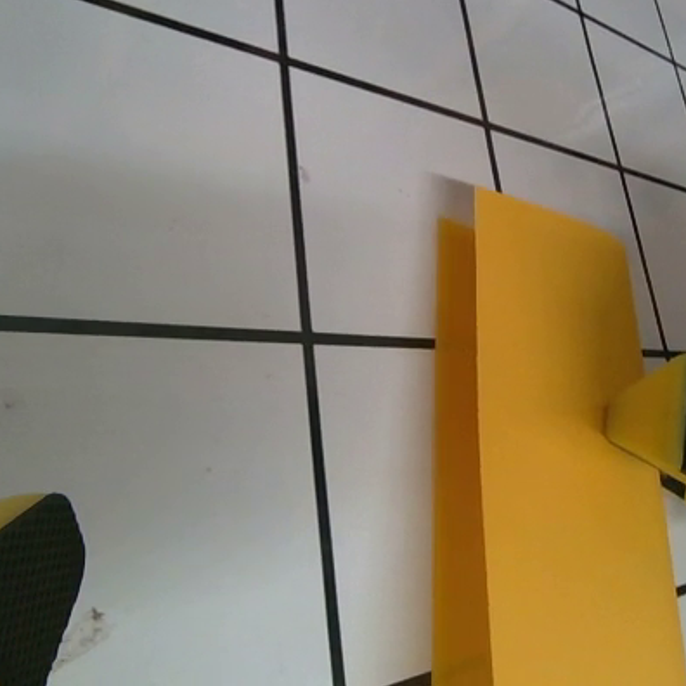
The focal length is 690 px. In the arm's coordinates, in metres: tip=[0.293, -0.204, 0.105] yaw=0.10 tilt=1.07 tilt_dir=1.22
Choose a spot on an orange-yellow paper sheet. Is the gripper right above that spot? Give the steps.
Orange-yellow paper sheet: at (555, 598)
Going straight down, the gripper lands at: (155, 560)
Gap right in the picture ≈ 0.115 m
Gap up in the picture ≈ -0.008 m
Picture right, in the arm's axes = (cos(yaw), sin(yaw)) = (cos(0.10), sin(0.10)) = (0.995, 0.100)
Picture up, in the arm's axes = (-sin(yaw), cos(yaw)) = (-0.100, 0.995)
Move = gap right × picture right + gap up × picture up = 0.115 × (0.995, 0.100) + (-0.008) × (-0.100, 0.995) = (0.115, 0.004) m
Target = tip + move = (0.293, -0.204) + (0.115, 0.004) = (0.408, -0.200) m
Distance to move = √(0.115² + 0.004²) = 0.115 m
Lined up (within 0.02 m)? 0.115 ≥ 0.02, so no
